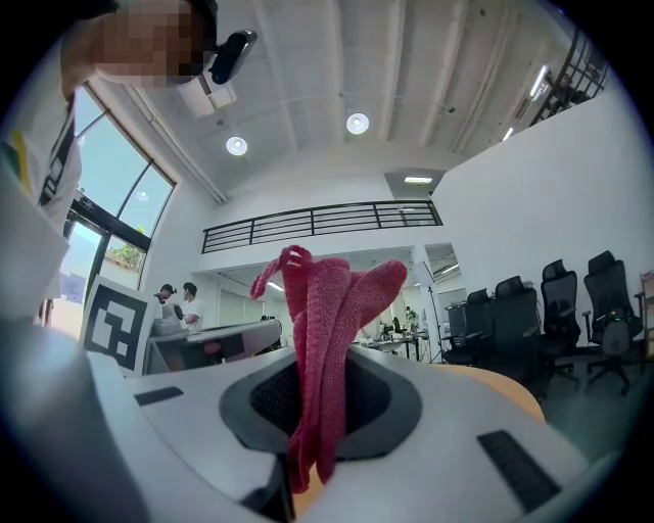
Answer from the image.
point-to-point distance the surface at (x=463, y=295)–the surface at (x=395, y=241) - 2.19 metres
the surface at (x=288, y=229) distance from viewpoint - 3.39 metres
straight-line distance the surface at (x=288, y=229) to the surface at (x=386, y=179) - 3.34 metres
